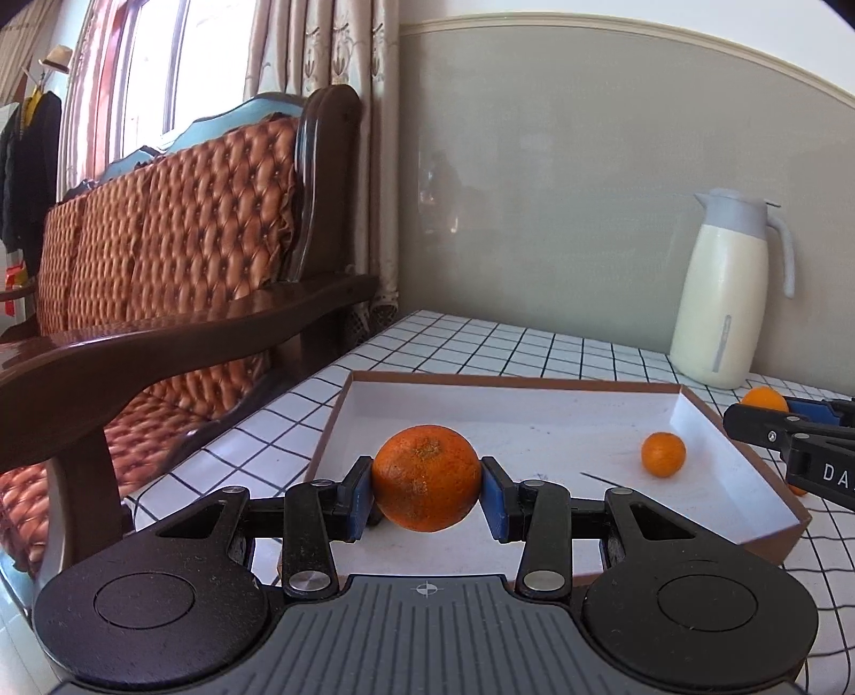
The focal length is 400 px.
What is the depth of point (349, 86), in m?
0.542
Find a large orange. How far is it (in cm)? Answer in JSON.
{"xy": [426, 469], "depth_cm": 12.8}
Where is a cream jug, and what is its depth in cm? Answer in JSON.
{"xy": [719, 300], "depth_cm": 42.0}
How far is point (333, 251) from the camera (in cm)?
63.2
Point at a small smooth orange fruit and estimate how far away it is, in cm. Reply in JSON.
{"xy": [766, 399], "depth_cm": 15.6}
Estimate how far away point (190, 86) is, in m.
0.905
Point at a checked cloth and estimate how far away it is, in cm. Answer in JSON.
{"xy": [481, 342], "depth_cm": 57.4}
